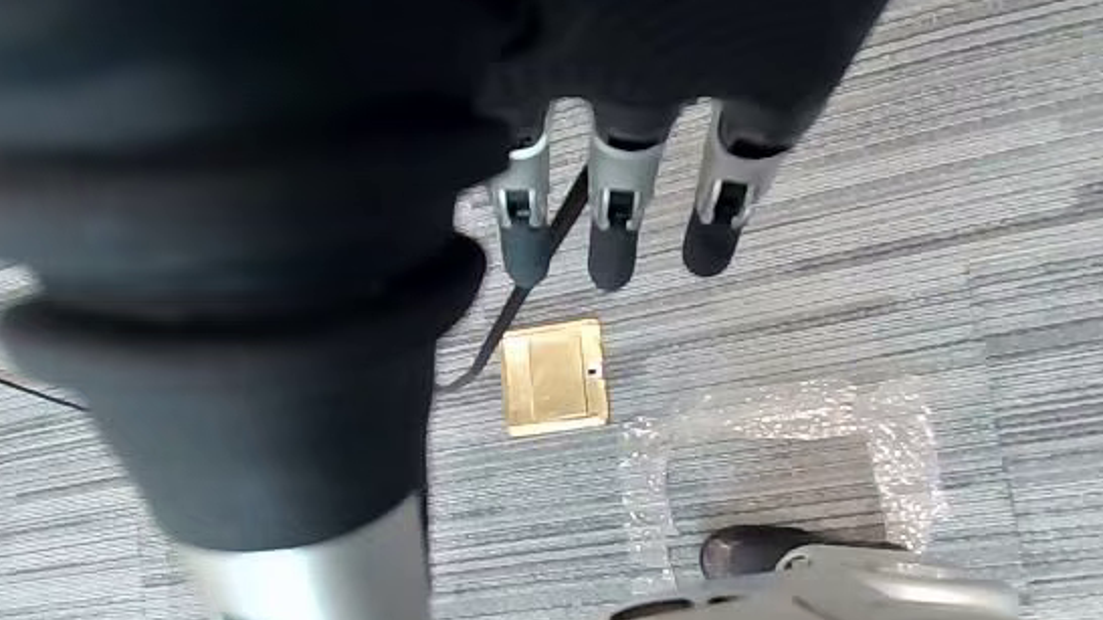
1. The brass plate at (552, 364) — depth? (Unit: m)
0.635 m or so.
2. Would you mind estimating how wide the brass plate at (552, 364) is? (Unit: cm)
10.7 cm wide.
